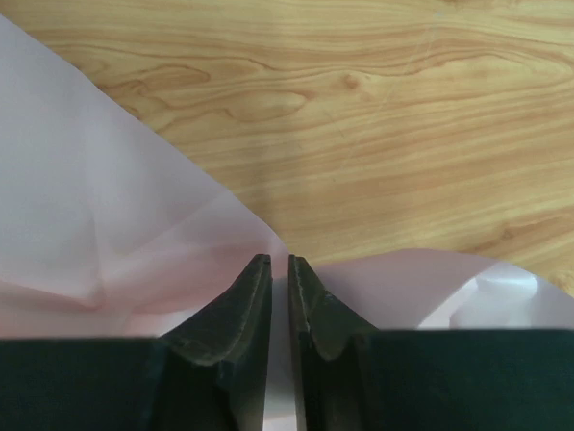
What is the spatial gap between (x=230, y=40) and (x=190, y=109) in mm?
39

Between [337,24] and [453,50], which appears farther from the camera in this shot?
[453,50]

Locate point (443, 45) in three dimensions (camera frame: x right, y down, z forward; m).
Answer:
(0.098, -0.106, 0.258)

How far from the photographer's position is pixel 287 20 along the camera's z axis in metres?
0.209

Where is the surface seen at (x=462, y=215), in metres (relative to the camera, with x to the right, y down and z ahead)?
(0.114, 0.000, 0.268)

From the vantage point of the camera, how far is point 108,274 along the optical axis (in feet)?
0.557

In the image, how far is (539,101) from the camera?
0.302 m

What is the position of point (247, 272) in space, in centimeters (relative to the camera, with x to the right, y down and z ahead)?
(-1.2, 1.7, 12.2)

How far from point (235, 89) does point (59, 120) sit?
78 millimetres

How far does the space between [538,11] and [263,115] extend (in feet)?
0.785

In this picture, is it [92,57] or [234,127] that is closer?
[92,57]

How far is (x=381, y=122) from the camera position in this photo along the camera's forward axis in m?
0.237

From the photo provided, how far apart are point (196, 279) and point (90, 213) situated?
0.169ft

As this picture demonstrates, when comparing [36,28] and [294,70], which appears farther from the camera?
[294,70]

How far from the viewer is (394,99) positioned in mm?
241

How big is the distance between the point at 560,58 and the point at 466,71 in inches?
4.10

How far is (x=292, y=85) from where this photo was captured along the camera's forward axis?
0.211m

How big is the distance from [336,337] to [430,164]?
20.3 centimetres

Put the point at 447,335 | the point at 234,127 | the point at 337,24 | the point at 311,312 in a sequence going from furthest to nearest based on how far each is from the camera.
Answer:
the point at 337,24, the point at 234,127, the point at 311,312, the point at 447,335

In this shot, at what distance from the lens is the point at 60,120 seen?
16.1cm

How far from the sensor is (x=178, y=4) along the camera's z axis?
0.604 feet

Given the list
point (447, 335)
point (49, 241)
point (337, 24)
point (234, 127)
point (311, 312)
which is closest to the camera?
point (447, 335)

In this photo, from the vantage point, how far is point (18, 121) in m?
0.155
